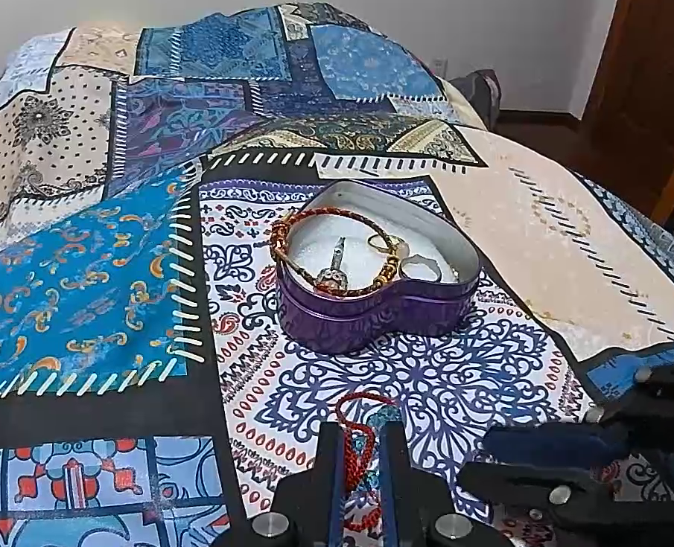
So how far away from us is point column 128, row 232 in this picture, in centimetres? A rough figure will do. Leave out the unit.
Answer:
28
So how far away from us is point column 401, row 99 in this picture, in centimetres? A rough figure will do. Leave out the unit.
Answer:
69
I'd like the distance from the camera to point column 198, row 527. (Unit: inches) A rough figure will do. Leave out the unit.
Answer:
6
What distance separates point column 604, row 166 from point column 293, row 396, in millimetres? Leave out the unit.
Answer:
2105
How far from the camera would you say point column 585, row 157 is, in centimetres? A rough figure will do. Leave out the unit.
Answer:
188
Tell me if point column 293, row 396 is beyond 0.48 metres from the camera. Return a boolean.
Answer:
False
